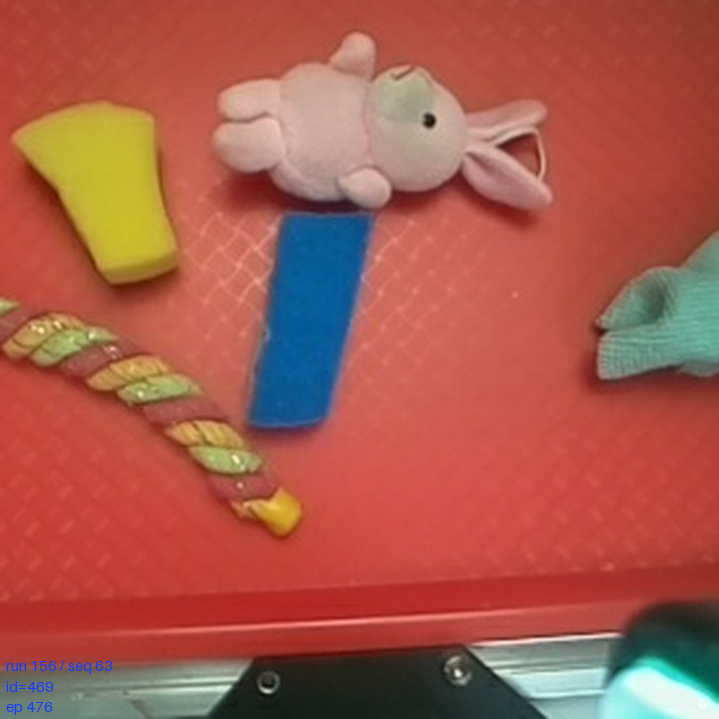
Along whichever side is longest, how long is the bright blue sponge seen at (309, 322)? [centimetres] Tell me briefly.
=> It comes to about 7.3 cm.
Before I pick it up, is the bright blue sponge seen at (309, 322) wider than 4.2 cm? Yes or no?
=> no
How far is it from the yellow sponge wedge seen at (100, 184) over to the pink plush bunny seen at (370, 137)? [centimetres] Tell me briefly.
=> I'd say 8.8 cm.
